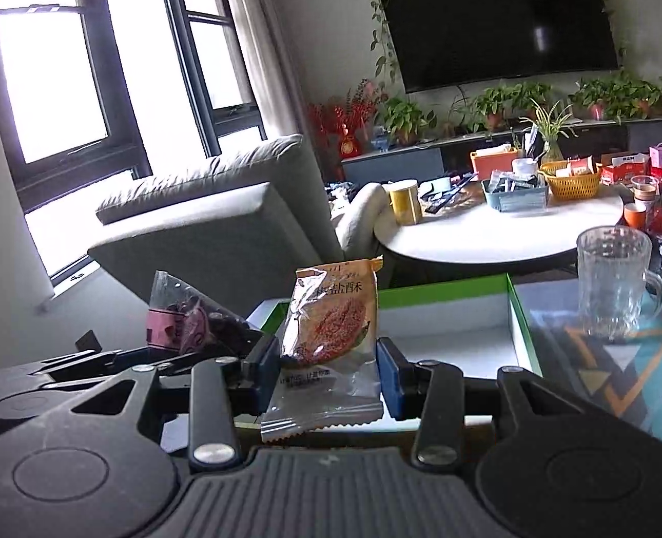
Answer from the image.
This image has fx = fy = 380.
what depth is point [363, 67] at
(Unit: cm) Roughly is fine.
241 centimeters
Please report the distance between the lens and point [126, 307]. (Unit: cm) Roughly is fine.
128 centimeters
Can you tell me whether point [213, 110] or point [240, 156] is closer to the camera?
point [240, 156]
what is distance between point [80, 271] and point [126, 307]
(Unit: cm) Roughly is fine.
22 centimeters
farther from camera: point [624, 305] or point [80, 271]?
point [80, 271]
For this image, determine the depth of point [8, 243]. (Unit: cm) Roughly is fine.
84 centimeters
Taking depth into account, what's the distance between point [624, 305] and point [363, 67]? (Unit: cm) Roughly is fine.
256 centimeters
